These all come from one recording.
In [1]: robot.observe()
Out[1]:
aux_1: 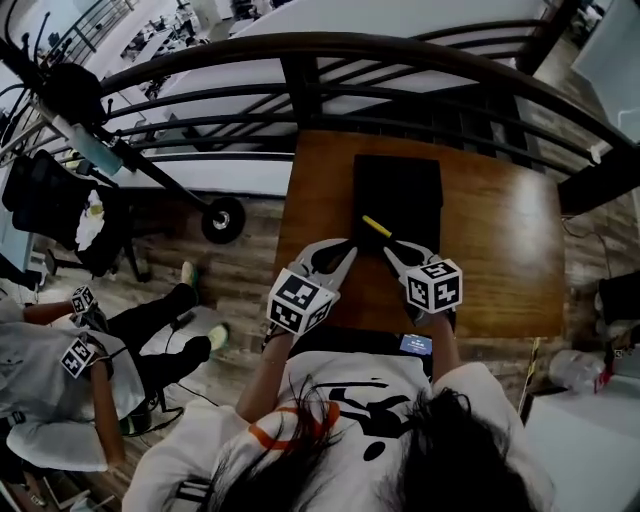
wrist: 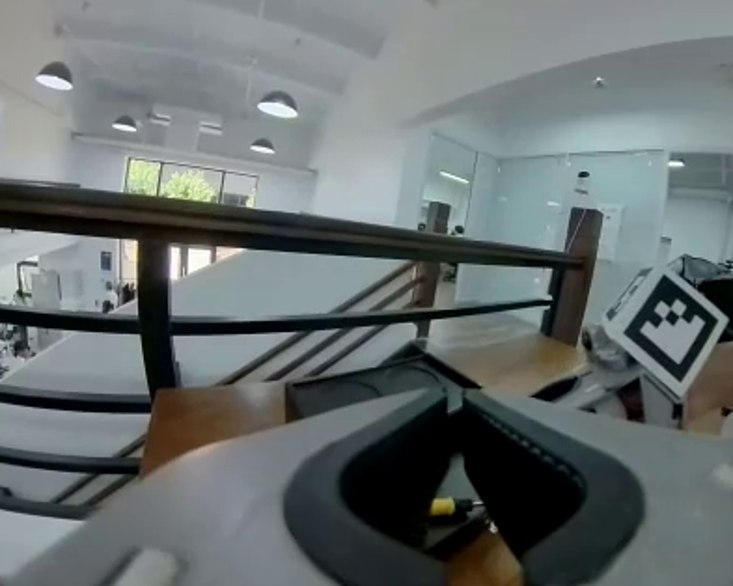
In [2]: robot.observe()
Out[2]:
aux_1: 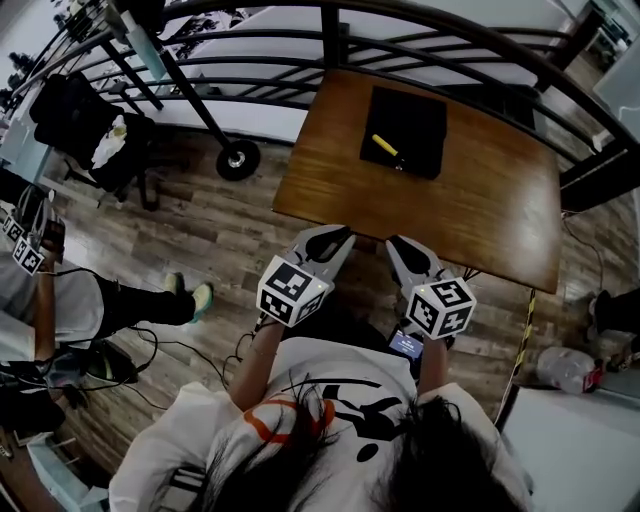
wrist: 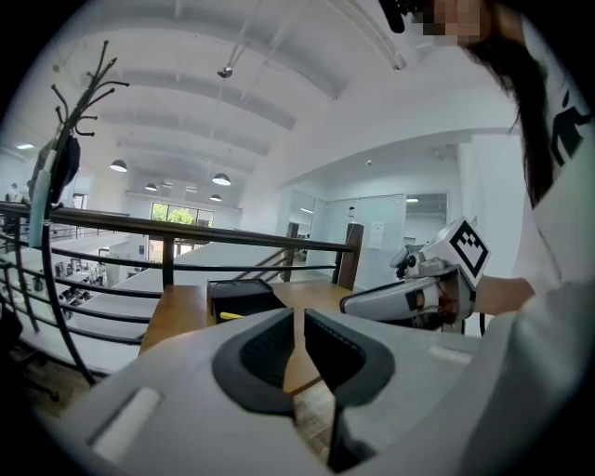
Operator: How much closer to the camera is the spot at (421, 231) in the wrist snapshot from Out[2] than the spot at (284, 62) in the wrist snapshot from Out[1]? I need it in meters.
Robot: 0.60 metres
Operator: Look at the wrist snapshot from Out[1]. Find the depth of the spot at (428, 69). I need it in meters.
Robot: 2.17 metres
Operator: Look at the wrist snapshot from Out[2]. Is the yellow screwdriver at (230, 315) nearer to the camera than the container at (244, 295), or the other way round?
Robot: the yellow screwdriver
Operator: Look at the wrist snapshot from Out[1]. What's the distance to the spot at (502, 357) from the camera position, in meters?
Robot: 0.69 metres
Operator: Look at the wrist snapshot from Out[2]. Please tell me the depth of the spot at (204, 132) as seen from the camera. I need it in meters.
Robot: 2.79 metres
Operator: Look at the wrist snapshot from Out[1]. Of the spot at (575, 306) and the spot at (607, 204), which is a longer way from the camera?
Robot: the spot at (607, 204)
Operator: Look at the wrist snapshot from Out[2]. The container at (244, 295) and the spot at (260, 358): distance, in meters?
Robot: 0.46 metres
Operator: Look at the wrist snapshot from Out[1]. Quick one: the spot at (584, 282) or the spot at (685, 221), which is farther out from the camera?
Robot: the spot at (685, 221)
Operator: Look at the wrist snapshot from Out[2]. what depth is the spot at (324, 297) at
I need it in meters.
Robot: 0.75 metres
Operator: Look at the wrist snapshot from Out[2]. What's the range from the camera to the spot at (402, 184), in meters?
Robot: 2.55 metres
